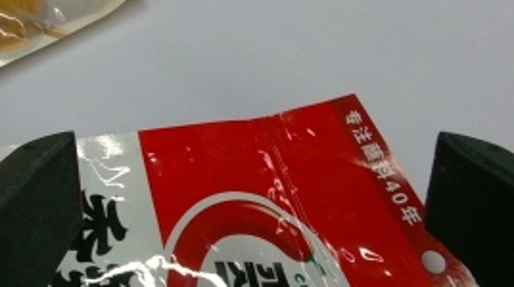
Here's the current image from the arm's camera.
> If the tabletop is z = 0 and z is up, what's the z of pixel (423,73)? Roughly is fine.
Roughly 0 cm
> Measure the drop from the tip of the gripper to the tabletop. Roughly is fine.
Roughly 5 cm
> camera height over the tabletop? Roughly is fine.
Roughly 14 cm
